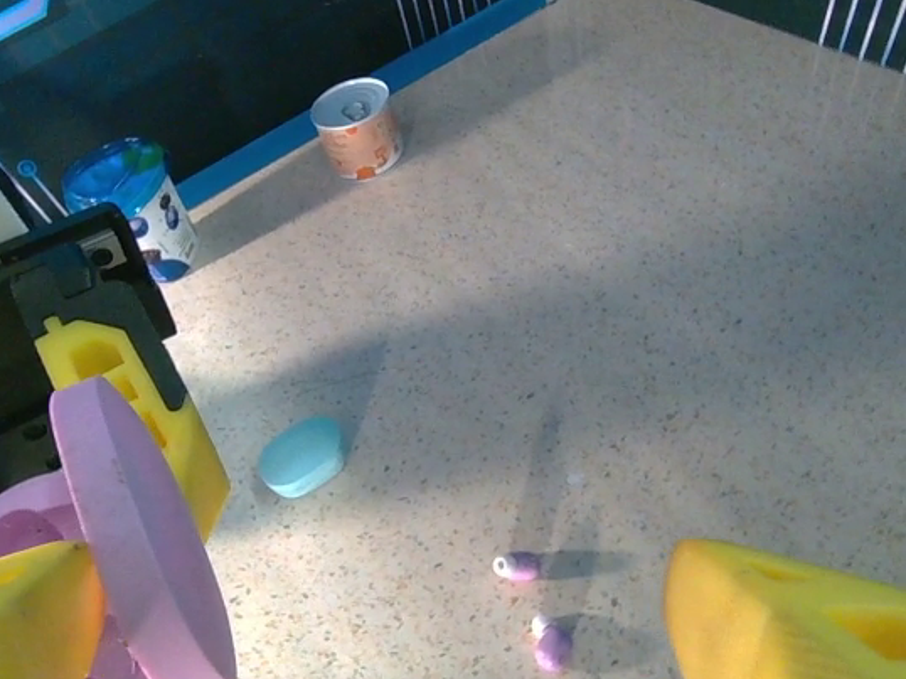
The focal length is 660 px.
In tool terms, how much left/right and up/down until the tool tip points at the purple earbud at 553,647?
[1] 8.8 cm to the right and 21.6 cm up
[2] 8.8 cm to the right and 21.6 cm down
[3] 8.8 cm to the left and 21.6 cm up
[4] 8.8 cm to the left and 21.6 cm down
2
What distance along the pointing axis separates the jaws from the pale earbud at 514,565?
[1] 10.3 cm
[2] 19.5 cm
[3] 36.8 cm
2
If we only count the gripper's forward direction, how far is the purple earbud at 553,647 from the fingertips?
[1] 62.9 cm
[2] 15.7 cm
[3] 31.4 cm
[4] 125.9 cm
2
If you want to line up with the pale earbud at 514,565, is it a left or a right move?
[1] left
[2] right
2
